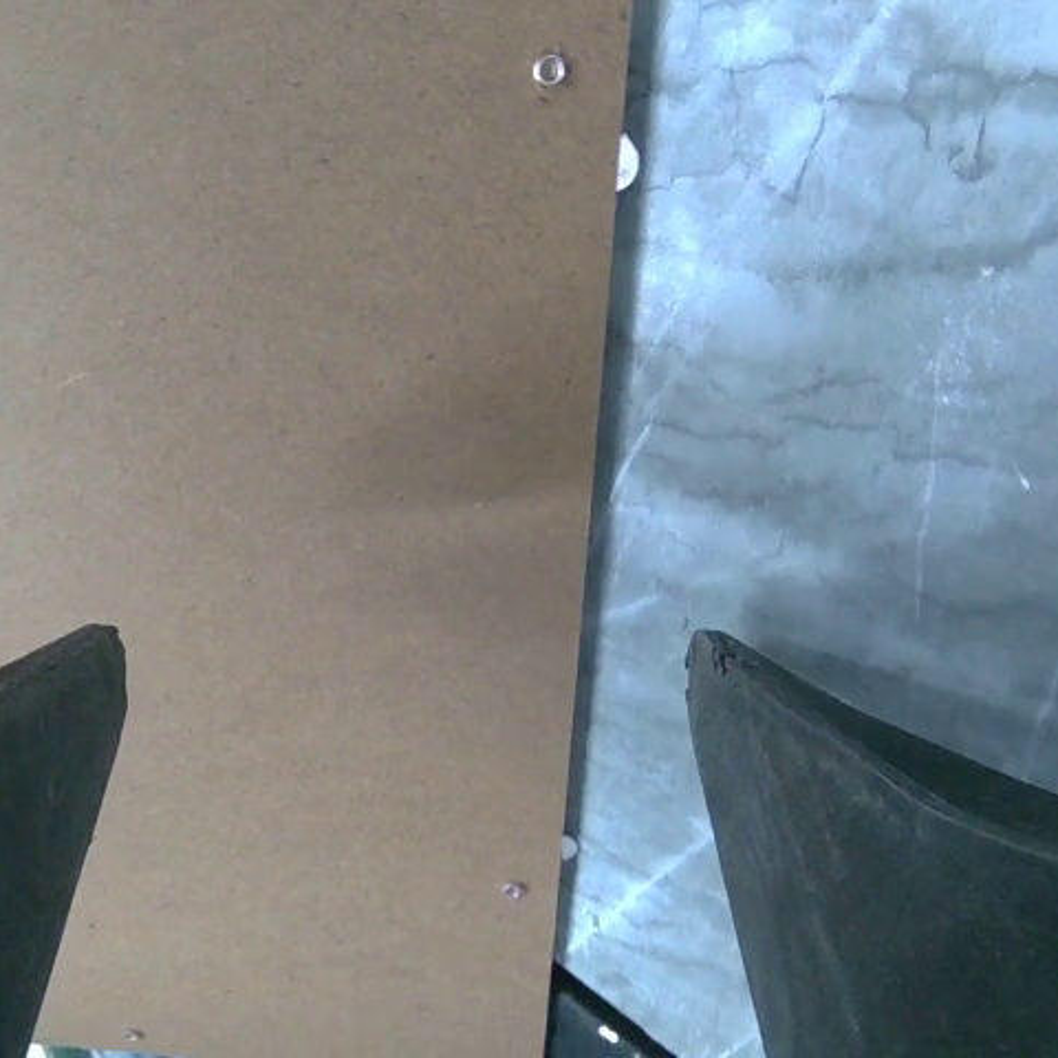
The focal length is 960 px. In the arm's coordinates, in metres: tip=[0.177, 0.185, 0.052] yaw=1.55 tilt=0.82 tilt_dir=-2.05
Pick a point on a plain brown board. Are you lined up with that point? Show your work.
Plain brown board: pixel (40, 318)
Where the gripper would land if lowered vertically: (535, 562)
Offset right in the picture ≈ -0.081 m
Offset up in the picture ≈ 0.036 m
Picture right, in the arm's axes = (cos(yaw), sin(yaw)) = (cos(1.55), sin(1.55)) = (0.021, 1.000)
Picture up, in the arm's axes = (-sin(yaw), cos(yaw)) = (-1.000, 0.021)
Move = offset right × picture right + offset up × picture up = -0.081 × (0.021, 1.000) + 0.036 × (-1.000, 0.021) = (-0.038, -0.080) m
Goal = tip + move = (0.177, 0.185) + (-0.038, -0.080) = (0.139, 0.105) m
Distance to move = √((-0.038)² + (-0.080)²) = 0.089 m
Lined up (within 0.02 m)? 0.089 ≥ 0.02, so no
